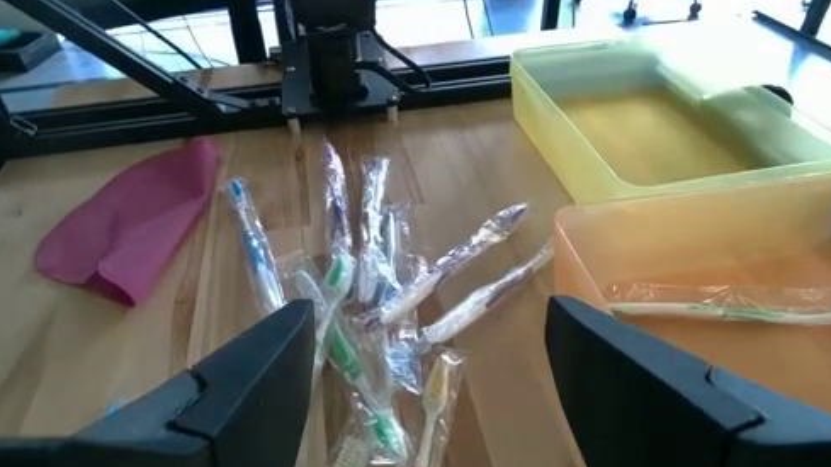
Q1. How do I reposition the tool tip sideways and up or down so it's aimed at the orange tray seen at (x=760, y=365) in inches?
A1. Right by 8.4 inches; down by 5.6 inches

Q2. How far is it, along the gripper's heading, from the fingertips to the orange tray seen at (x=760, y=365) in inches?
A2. 7.2 inches

